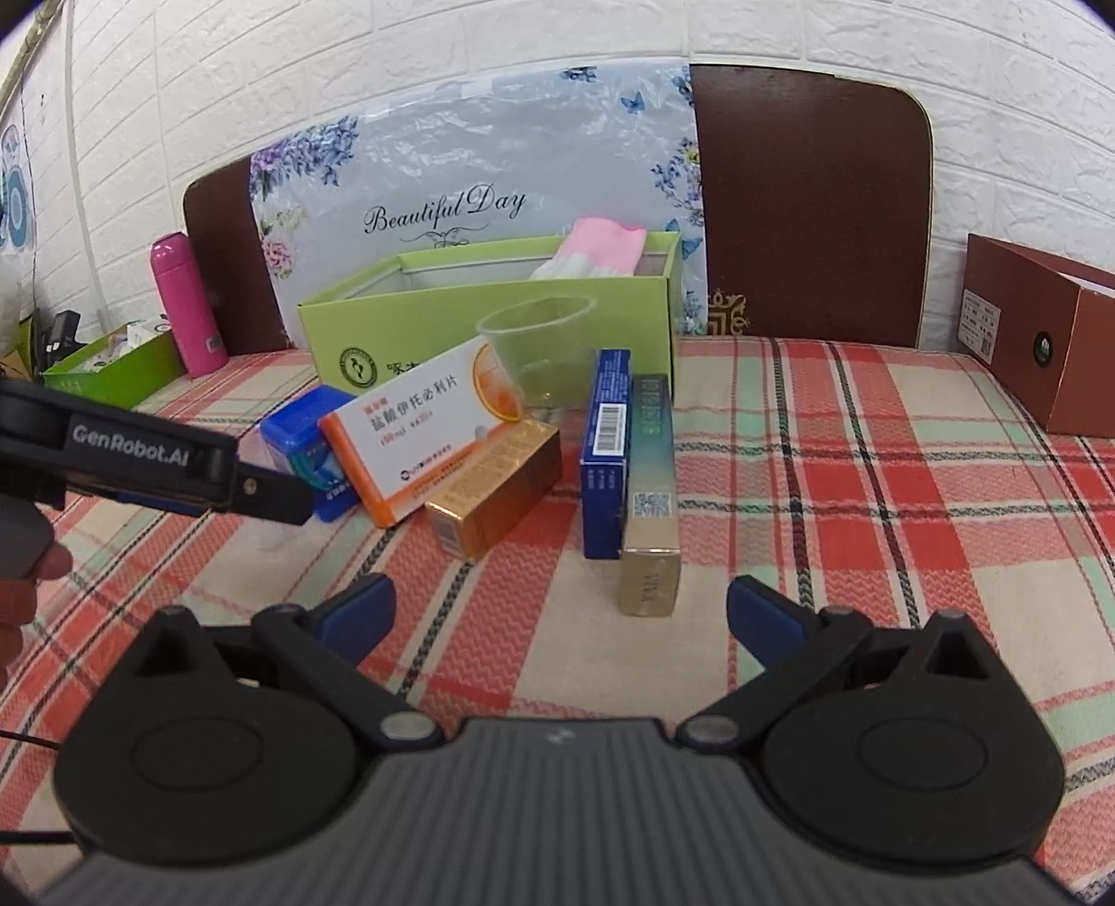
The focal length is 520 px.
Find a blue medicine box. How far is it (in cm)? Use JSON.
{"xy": [610, 426], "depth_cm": 22.4}
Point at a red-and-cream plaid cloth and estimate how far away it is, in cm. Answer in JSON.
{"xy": [884, 482], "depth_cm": 24.9}
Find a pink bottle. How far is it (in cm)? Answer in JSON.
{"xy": [175, 272], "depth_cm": 49.2}
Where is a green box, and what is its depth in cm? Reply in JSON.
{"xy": [412, 306], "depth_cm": 32.9}
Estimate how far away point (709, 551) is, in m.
0.23
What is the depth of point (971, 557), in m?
0.19
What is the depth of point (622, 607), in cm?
20.3
